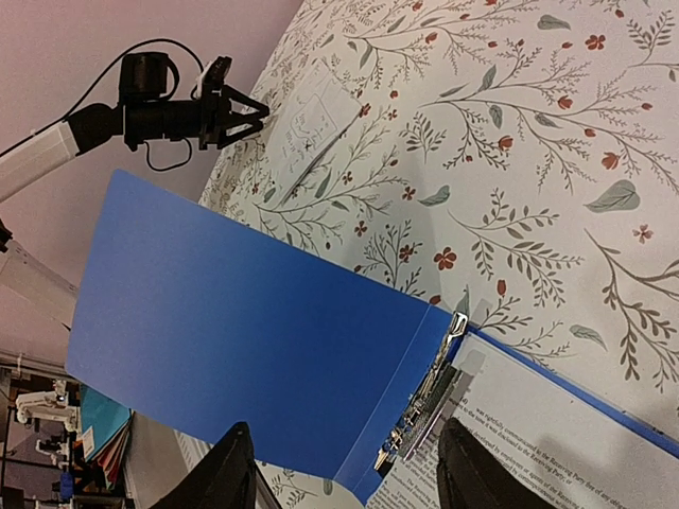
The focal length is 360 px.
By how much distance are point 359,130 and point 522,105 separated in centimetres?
17.5

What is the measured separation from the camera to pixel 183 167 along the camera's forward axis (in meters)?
0.669

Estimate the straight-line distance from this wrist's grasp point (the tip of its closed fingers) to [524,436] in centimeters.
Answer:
13.3

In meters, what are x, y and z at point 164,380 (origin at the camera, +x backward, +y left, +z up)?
(-0.213, 0.118, -0.085)

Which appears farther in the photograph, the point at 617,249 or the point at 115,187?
the point at 115,187

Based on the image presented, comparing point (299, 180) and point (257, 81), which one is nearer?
point (299, 180)

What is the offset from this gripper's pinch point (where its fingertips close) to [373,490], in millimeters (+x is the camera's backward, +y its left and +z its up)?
(-130, -22, -120)

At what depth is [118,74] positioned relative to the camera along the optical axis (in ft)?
1.733

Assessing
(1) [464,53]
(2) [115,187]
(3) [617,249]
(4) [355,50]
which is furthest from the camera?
(4) [355,50]

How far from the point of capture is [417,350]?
231mm

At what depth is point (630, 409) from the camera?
130mm

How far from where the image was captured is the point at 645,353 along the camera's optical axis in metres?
0.133

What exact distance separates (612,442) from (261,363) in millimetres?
211

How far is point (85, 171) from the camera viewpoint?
0.561 meters

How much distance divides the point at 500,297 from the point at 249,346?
0.520ft

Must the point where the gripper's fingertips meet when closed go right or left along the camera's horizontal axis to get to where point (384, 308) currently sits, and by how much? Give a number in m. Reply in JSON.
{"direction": "right", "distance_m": 0.026}

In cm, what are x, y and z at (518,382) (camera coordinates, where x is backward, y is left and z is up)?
(-18.0, -10.0, -7.3)

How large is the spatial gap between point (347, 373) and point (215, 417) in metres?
0.097

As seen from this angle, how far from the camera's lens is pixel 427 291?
0.814ft

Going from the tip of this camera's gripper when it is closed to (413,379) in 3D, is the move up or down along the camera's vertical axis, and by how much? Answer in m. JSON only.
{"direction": "down", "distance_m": 0.031}

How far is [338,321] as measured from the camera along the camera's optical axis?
0.740 ft

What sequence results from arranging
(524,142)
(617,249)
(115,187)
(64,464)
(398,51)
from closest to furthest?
(617,249) < (115,187) < (524,142) < (398,51) < (64,464)

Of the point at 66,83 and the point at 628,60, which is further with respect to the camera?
the point at 66,83

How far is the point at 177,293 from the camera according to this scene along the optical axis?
0.208m

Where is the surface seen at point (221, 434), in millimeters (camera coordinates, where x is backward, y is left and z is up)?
(-224, 85, -128)

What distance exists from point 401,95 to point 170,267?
256 millimetres

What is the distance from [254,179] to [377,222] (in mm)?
271
